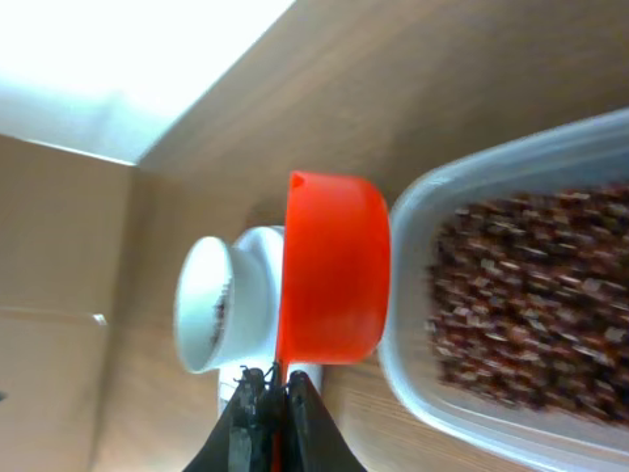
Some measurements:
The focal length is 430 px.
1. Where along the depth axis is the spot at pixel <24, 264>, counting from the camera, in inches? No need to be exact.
38
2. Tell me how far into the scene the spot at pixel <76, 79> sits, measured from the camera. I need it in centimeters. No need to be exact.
75
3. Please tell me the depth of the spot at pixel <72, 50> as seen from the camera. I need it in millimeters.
669
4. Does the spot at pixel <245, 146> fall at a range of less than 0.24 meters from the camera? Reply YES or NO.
NO.
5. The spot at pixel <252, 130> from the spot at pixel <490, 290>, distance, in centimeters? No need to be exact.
42
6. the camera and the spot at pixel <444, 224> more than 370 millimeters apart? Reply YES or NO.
NO.
